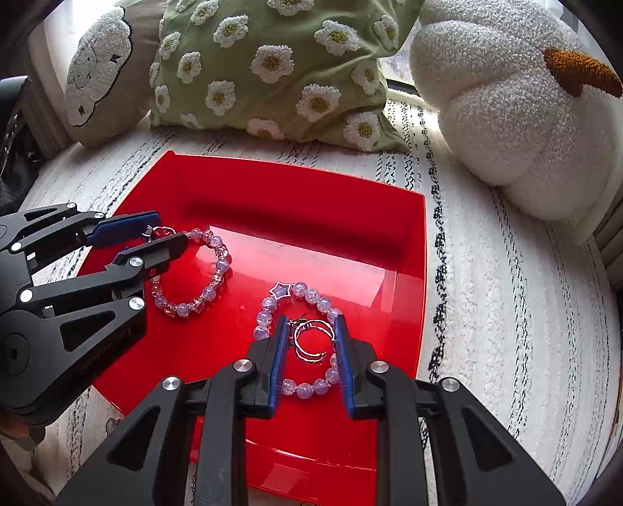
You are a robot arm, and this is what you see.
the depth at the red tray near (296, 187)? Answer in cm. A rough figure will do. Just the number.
16
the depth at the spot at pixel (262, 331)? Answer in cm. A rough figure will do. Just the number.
14
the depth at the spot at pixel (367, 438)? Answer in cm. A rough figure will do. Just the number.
11
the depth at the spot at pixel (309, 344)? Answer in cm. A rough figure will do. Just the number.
14
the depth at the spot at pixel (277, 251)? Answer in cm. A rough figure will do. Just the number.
18
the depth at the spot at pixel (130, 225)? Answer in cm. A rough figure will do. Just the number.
12
